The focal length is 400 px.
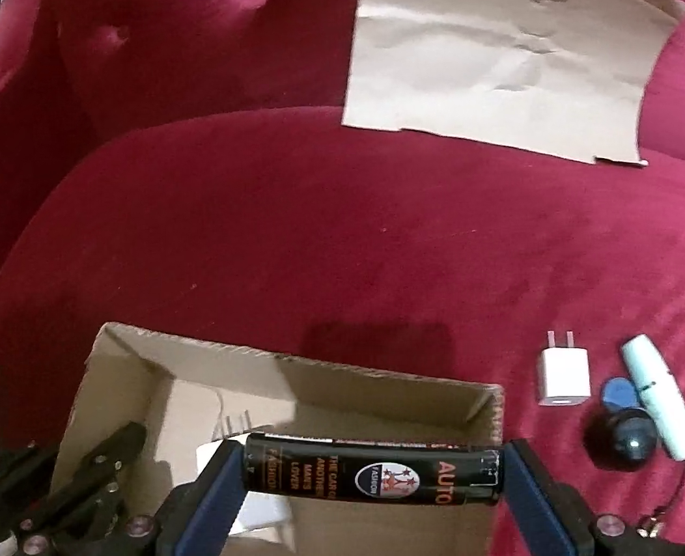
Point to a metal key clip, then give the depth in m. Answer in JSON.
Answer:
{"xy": [654, 527], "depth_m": 0.150}

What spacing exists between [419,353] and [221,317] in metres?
0.136

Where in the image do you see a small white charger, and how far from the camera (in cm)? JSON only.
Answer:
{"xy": [565, 377], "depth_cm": 19.7}

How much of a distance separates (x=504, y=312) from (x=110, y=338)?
0.245 metres

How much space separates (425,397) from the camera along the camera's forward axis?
0.574ft

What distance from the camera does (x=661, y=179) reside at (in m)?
0.306

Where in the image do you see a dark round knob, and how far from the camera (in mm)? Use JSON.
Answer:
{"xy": [626, 436], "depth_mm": 160}

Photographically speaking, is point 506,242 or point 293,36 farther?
point 293,36

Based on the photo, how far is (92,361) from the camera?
184 millimetres

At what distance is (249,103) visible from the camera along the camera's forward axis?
0.431 metres

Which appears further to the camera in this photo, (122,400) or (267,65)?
(267,65)

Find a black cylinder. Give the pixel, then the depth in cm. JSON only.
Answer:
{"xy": [374, 475], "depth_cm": 10.0}

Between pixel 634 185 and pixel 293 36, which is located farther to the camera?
pixel 293 36

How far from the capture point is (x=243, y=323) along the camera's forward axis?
0.263 m

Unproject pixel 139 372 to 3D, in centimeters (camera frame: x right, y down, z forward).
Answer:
(-13.0, 5.5, 22.5)

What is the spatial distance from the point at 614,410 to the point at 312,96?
0.410 meters

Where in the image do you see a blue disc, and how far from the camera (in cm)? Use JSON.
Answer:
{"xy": [619, 393], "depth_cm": 20.1}

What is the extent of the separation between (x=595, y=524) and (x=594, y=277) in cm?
24.3

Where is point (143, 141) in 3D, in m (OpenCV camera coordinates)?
(-0.241, -0.172, 0.424)

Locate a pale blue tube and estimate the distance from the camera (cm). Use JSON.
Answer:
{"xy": [658, 397], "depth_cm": 18.2}

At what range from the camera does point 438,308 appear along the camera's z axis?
253 mm

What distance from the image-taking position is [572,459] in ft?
0.622

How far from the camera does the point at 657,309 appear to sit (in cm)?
23.1
